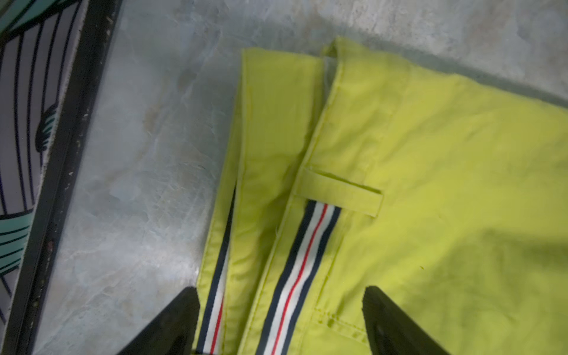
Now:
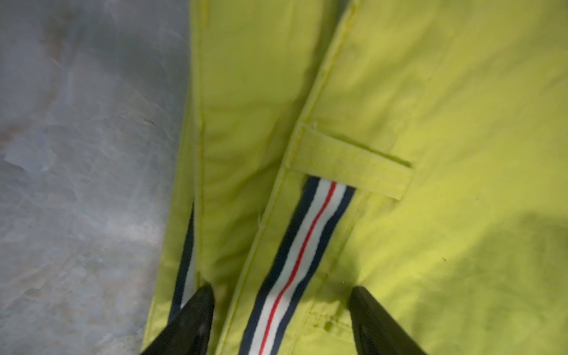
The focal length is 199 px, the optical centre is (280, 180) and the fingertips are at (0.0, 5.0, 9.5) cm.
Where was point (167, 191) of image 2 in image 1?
[209, 214]
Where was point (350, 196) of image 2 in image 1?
[338, 214]
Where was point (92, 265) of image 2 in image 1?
[152, 269]
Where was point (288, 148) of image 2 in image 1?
[295, 182]
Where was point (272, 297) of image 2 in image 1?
[285, 291]
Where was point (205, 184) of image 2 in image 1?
[242, 206]
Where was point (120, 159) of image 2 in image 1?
[180, 192]
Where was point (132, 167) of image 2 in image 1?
[187, 197]
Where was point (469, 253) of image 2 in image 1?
[442, 262]
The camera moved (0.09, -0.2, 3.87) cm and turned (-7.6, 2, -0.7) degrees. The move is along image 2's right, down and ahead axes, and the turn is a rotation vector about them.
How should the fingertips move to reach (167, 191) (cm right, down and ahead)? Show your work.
Match in image 1: (209, 214)
Lens distortion: small
Without the rotation = (209, 214) rotated by (7.6, -2, 0.7) degrees = (202, 187)
Parallax in x = 202 − 167 = 35 px
Pixels from centre = 202 − 280 = -78 px
Depth = (focal length × move right − pixels from centre × move ahead) ÷ parallax = (199 × 0.09 − (-78) × 3.87) ÷ 35 = (17.91 − (-301.86)) ÷ 35 = 319.77 ÷ 35 = 9.1 cm
Right of the camera = (x − centre x) × depth ÷ focal length = (167 − 280) × 9.1 ÷ 199 = -5.2 cm
Down from the camera = (y − centre y) × depth ÷ focal length = (191 − 180) × 9.1 ÷ 199 = 0.5 cm
Offset = (right, down, depth) − fingertips = (-5.2, 0.5, 9.1) − (0.0, 5.0, 9.5) = (-5.2, -4.5, -0.4) cm
Between the fingers? no
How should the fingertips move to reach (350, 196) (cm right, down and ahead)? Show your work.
Match in image 1: (338, 214)
Lens distortion: small
Without the rotation = (338, 214) rotated by (7.6, -2, 0.7) degrees = (330, 188)
Parallax in x = 330 − 350 = -20 px
Pixels from centre = 330 − 280 = 50 px
Depth = (focal length × move right − pixels from centre × move ahead) ÷ parallax = (199 × 0.09 − 50 × 3.87) ÷ (-20) = (17.91 − 193.5) ÷ (-20) = -175.59 ÷ (-20) = 8.8 cm
Right of the camera = (x − centre x) × depth ÷ focal length = (350 − 280) × 8.8 ÷ 199 = 3.1 cm
Down from the camera = (y − centre y) × depth ÷ focal length = (196 − 180) × 8.8 ÷ 199 = 0.7 cm
Offset = (right, down, depth) − fingertips = (3.1, 0.7, 8.8) − (0.0, 5.0, 9.5) = (3.1, -4.3, -0.7) cm
Between the fingers? no
